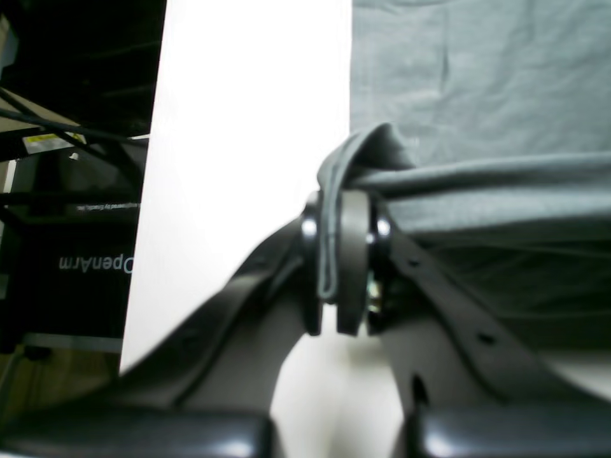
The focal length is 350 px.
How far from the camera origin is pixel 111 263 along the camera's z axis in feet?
2.87

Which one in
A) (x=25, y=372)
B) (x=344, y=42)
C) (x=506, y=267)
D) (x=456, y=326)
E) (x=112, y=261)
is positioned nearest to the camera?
(x=456, y=326)

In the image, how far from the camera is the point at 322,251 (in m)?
0.10

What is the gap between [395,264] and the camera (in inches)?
3.42

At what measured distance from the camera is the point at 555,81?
0.20 m

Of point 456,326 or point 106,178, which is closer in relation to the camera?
point 456,326

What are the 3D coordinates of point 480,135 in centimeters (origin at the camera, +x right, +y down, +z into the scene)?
(11.0, -5.9, 20.8)

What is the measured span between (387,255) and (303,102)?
0.20 meters

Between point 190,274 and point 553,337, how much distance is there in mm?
240

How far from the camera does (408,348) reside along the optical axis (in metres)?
0.08

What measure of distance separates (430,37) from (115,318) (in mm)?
871

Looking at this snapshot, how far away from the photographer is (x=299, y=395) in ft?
0.73

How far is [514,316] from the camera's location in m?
0.17

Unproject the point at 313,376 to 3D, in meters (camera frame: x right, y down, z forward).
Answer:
(0.006, 0.095, 0.221)

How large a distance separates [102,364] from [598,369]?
1.38m

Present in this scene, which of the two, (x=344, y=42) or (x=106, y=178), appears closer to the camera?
(x=344, y=42)

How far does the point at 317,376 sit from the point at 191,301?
11.0 cm

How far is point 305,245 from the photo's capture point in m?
0.10

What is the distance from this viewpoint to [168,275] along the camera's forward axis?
27.9 centimetres

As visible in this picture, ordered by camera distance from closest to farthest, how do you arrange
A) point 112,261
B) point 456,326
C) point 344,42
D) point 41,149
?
point 456,326 → point 344,42 → point 41,149 → point 112,261

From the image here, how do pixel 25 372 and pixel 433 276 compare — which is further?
pixel 25 372

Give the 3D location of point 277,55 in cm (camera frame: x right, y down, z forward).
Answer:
(-2.1, -13.9, 28.2)

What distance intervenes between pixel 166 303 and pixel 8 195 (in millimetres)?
801
